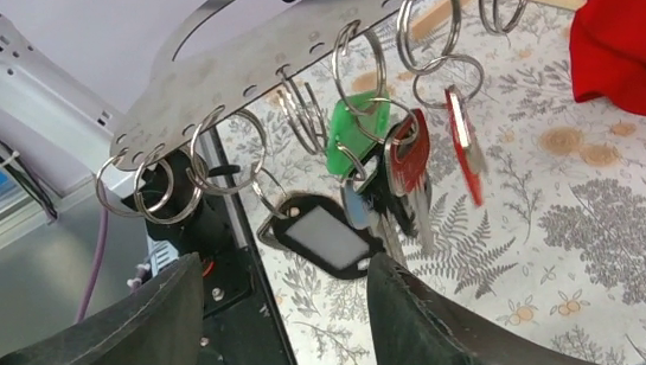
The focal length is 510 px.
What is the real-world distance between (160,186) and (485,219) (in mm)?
321

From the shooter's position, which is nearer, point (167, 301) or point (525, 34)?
point (167, 301)

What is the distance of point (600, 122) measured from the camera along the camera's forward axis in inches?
21.07

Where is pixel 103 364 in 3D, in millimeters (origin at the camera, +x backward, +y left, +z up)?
(-69, 31, -25)

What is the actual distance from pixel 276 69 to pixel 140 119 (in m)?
0.05

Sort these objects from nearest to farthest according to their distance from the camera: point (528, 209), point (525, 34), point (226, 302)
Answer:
point (528, 209) < point (226, 302) < point (525, 34)

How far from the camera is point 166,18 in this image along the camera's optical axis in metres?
0.74

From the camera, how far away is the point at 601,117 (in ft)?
1.76

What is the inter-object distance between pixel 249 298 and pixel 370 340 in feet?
0.48

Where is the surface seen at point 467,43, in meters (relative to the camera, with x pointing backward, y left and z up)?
(-0.701, -0.190, 0.185)

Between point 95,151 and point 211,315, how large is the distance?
213mm

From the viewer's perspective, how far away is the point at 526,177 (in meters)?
0.52

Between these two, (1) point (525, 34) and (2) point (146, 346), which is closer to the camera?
(2) point (146, 346)

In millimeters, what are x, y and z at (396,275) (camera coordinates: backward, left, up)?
(-120, -17, -22)

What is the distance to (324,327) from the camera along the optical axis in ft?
1.61

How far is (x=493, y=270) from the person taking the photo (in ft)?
1.53

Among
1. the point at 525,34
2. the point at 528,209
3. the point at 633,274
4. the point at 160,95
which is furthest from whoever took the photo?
the point at 525,34

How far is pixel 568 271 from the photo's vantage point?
44.2cm

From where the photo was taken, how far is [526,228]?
485 mm

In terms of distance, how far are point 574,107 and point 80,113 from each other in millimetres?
498

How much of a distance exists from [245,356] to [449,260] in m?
0.22

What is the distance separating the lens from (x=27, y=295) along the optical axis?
0.70 m
